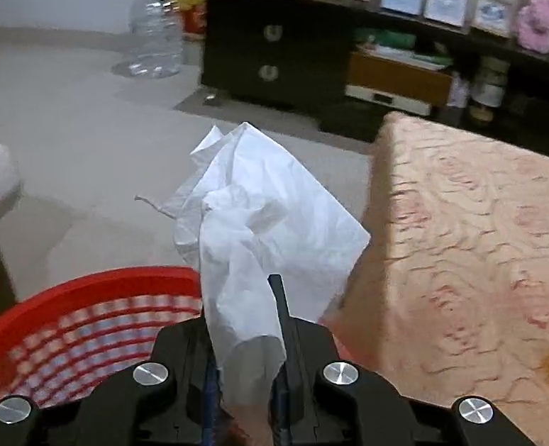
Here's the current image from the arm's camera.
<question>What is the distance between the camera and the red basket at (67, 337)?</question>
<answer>0.239m</answer>
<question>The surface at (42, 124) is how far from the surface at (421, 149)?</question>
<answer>1.272m</answer>
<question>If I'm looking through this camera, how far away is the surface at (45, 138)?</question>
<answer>1.259m</answer>
